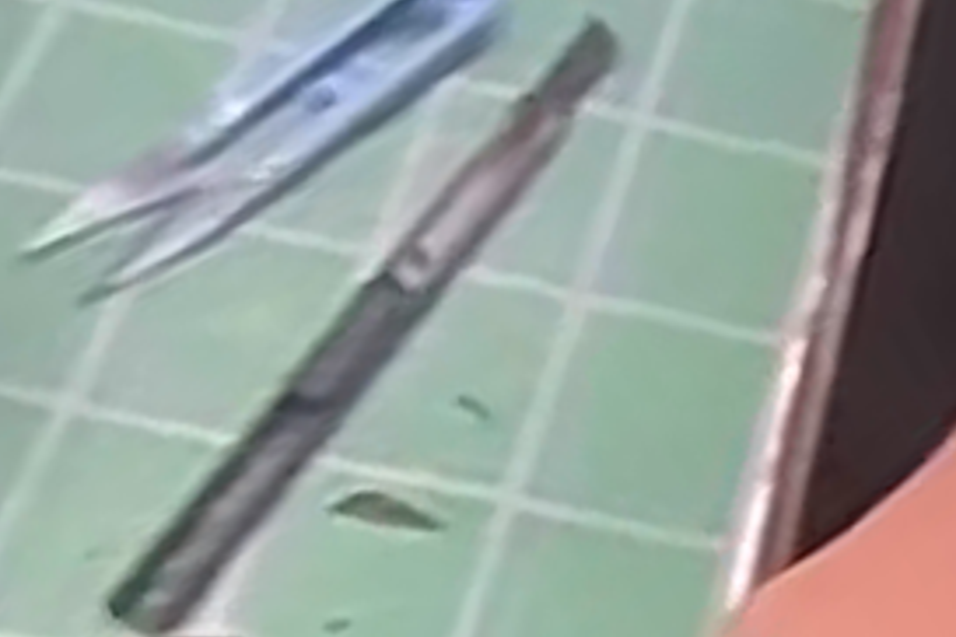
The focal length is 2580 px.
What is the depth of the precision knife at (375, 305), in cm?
46.0
